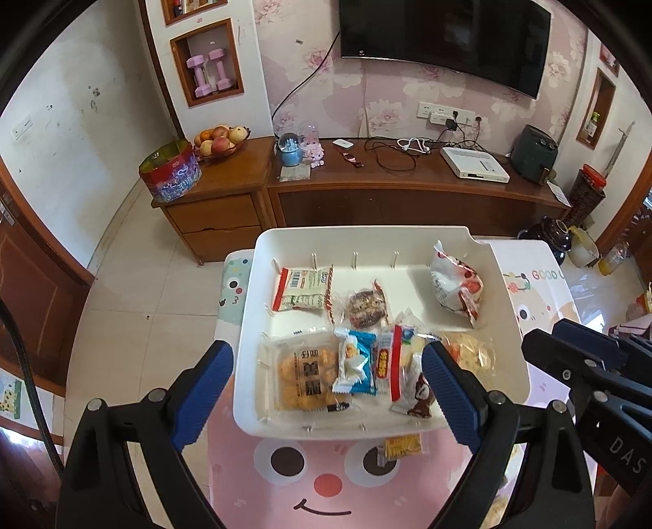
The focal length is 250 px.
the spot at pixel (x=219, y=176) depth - 864 mm
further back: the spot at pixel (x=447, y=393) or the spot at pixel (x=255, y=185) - the spot at pixel (x=255, y=185)
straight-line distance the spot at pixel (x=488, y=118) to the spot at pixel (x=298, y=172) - 1110 mm
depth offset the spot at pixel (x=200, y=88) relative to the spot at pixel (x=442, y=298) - 504 mm
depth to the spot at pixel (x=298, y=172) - 1020 mm
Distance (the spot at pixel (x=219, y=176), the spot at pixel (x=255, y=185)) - 182 mm
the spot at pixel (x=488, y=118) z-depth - 958 mm
